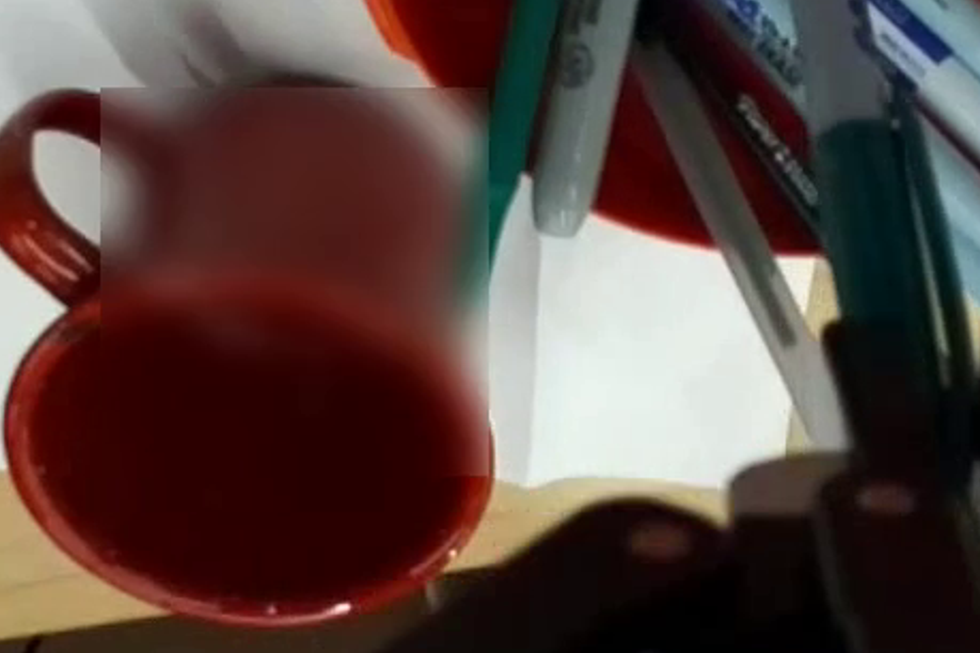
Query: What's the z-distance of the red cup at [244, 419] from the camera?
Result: Around 34.7 centimetres
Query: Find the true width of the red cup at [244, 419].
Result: Around 8.2 centimetres
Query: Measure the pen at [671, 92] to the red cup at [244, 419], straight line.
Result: Around 13.9 centimetres
